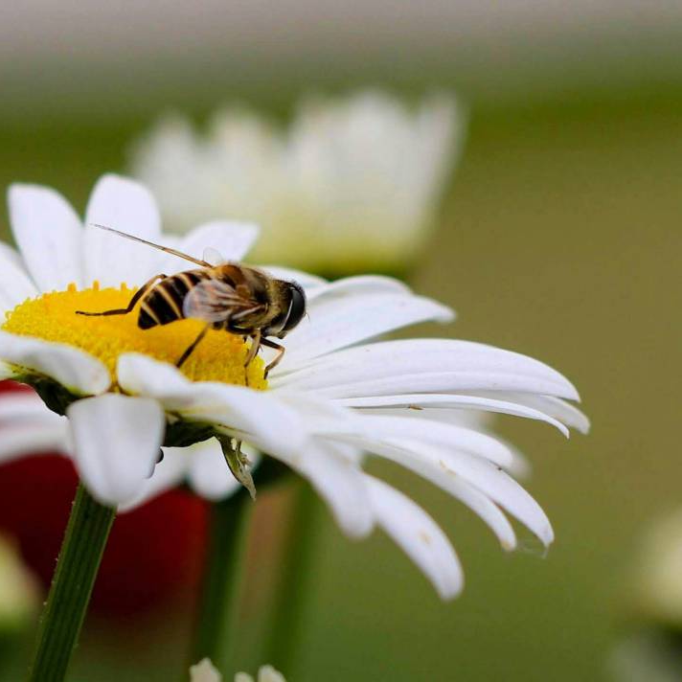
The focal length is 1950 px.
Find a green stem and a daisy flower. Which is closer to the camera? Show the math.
Green stem: at (221, 578), depth ≈ 16.2 cm
Daisy flower: at (138, 367), depth ≈ 12.1 cm
Compare the depths: 12.1 < 16.2
Closer: daisy flower
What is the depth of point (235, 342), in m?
0.143
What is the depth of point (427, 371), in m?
0.133
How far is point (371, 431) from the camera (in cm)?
11.9
